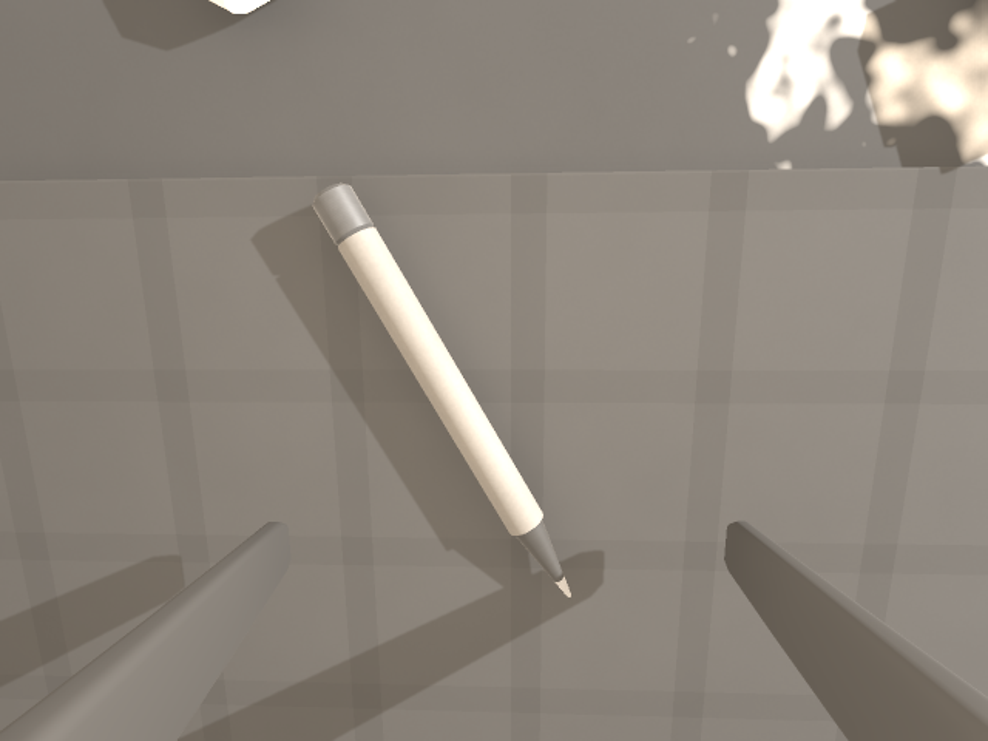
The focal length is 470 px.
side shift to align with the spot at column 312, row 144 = Left 2 inches
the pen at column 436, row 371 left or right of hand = Left
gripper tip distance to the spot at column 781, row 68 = 5 inches
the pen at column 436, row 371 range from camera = 4 inches
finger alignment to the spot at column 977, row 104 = Right 4 inches, up 4 inches
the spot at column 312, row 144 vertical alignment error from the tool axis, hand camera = Up 4 inches
